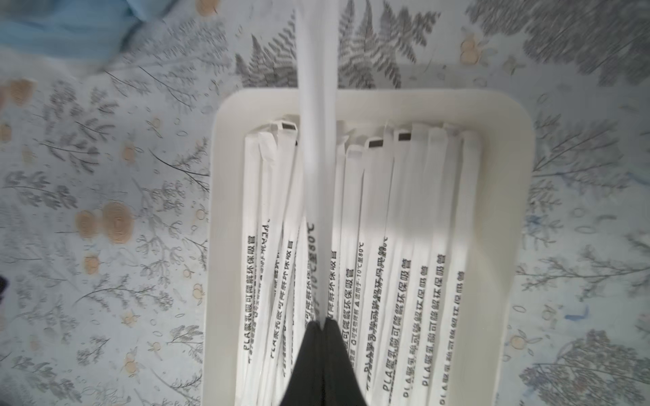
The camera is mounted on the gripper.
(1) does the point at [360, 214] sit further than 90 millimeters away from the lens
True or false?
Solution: True.
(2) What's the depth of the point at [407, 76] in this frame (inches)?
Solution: About 6.4 inches from the camera.
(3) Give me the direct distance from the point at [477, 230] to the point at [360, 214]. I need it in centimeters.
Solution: I'd say 8.0 centimeters.
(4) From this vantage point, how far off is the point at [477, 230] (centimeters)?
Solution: The depth is 15.7 centimeters.
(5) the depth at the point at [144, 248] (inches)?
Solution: Its depth is about 8.7 inches.
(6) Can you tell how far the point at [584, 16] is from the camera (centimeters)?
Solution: 14.0 centimeters or so.
